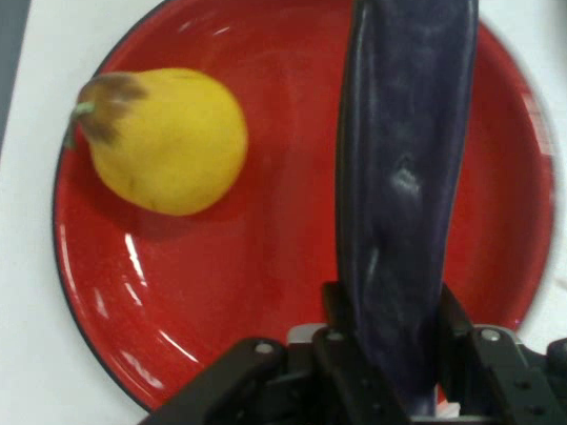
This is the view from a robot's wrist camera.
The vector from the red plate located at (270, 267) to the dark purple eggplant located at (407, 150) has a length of 7 inches.
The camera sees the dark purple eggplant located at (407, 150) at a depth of 6 inches.
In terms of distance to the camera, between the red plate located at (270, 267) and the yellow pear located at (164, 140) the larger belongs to the red plate.
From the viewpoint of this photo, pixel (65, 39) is 14 inches away.
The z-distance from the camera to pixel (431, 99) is 6 inches.
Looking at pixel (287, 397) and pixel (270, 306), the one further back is pixel (270, 306).
